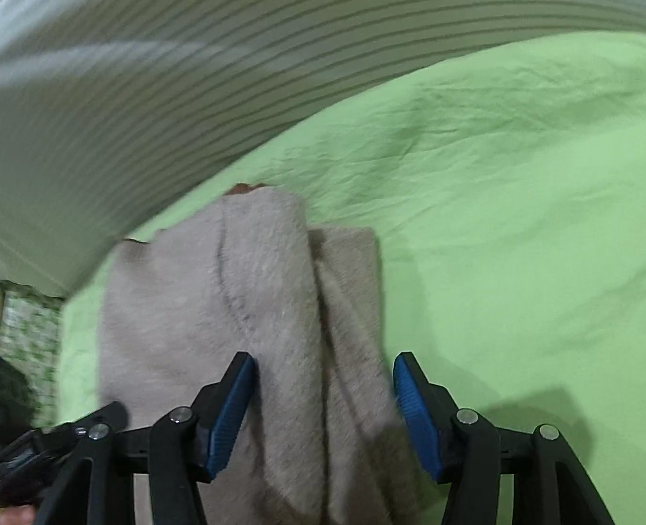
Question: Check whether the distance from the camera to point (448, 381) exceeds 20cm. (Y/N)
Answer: N

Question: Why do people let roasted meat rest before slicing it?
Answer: Resting helps the meat keep more of its juices when it is cut.

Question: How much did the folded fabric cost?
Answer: I can't tell its price from the photo.

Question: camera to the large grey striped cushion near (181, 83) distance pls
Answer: 15.2cm

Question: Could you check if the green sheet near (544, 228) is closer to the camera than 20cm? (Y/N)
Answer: Y

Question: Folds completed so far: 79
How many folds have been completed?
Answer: 79 folds

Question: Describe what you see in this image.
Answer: A black gripper with blue pads on its fingers is held over a greyish-brown piece of soft fabric lying on a light green sheet, with a pale ribbed surface behind it.

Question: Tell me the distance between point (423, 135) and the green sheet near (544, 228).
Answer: 8.4cm

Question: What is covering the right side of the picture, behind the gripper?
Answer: It is a plain light green cloth, like a bed sheet.

